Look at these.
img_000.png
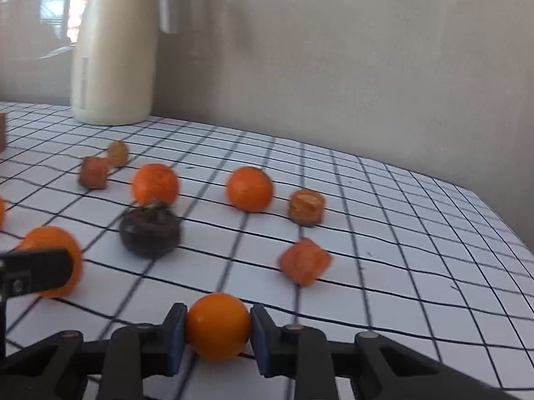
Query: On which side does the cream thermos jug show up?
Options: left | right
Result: left
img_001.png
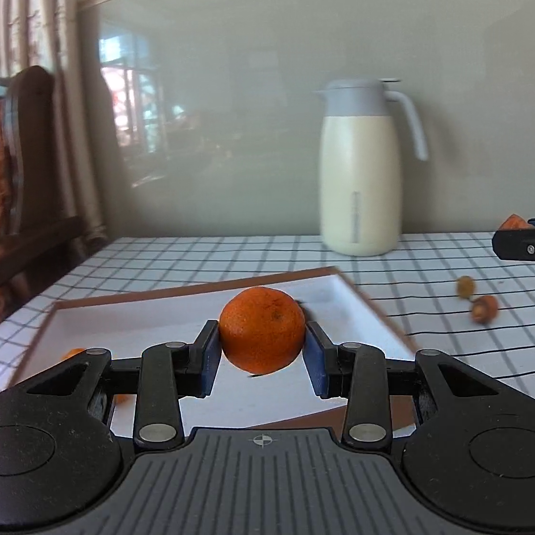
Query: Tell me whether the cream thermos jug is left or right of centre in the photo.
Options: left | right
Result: right
